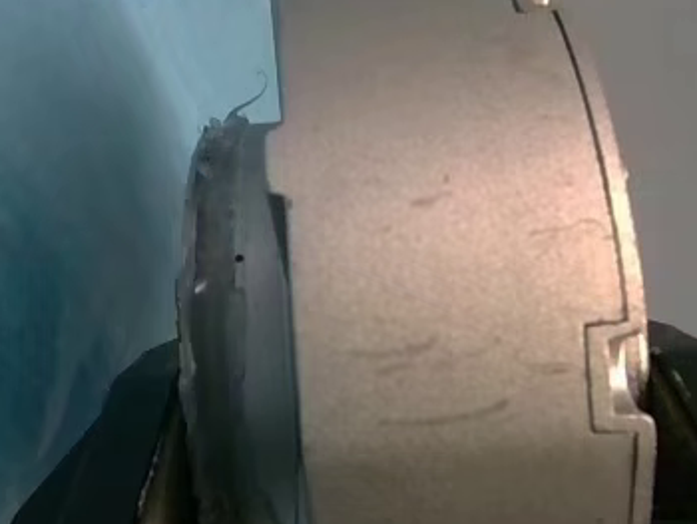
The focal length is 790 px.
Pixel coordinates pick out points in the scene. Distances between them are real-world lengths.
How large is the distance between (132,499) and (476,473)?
30 millimetres

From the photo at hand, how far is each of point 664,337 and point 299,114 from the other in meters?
0.045

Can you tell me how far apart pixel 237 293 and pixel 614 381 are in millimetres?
34

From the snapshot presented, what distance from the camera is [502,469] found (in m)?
0.067

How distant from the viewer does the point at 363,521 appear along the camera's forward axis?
2.58 inches

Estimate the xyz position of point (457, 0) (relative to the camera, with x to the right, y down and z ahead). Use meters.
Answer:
(0.011, -0.027, 0.082)

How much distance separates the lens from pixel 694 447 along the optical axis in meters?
0.071

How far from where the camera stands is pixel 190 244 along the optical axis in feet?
0.246

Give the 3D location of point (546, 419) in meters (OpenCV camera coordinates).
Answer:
(0.017, 0.013, 0.067)

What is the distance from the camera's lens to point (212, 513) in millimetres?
78

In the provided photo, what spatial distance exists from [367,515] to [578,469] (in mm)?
19

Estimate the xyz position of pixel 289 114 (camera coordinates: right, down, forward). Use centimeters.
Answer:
(-0.6, -1.4, 7.4)

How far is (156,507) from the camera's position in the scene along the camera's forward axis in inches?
2.76

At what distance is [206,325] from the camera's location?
7.4 cm

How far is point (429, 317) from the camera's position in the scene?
0.067 meters

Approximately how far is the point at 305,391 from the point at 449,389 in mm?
12

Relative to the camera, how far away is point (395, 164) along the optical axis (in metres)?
0.070
